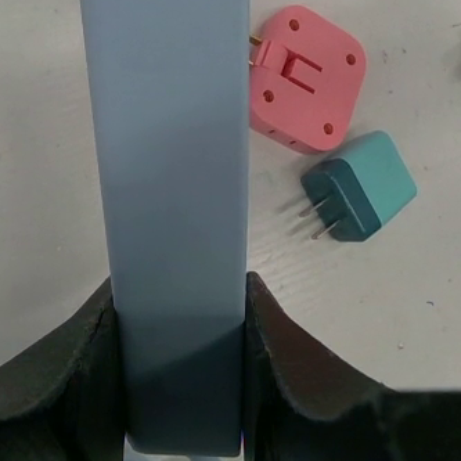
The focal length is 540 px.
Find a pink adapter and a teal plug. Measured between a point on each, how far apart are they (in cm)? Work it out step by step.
Pink adapter: at (308, 65), depth ≈ 26.3 cm
Teal plug: at (363, 184), depth ≈ 25.7 cm
Offset across the image ≈ 6.3 cm
Depth offset = 26.3 − 25.7 = 0.6 cm
Total distance = √(offset across the image² + depth offset²) = √(6.3² + 0.6²) = 6.3 cm
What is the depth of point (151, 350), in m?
0.108
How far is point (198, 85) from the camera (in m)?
0.088
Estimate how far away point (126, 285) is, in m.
0.103
